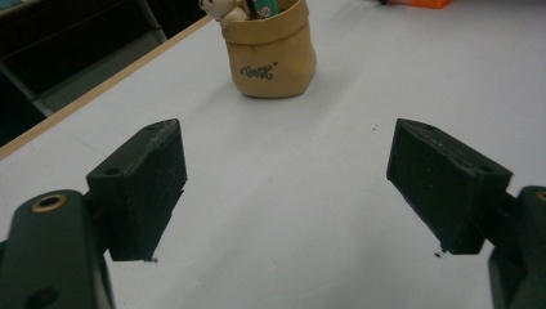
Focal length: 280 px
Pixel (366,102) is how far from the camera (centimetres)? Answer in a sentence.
The estimated depth of pixel (366,102) from the camera is 23.6 cm.
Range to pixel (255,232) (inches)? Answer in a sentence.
In this image, the depth of pixel (255,232) is roughly 6.9 in.
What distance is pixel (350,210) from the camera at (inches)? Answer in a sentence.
Looking through the camera, pixel (350,210) is about 6.7 in away.
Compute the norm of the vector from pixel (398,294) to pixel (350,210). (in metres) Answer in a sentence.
The real-world distance between pixel (398,294) and pixel (350,210) is approximately 0.051 m.
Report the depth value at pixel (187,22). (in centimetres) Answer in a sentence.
The depth of pixel (187,22) is 214.2 cm.
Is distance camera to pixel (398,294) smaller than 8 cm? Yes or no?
no
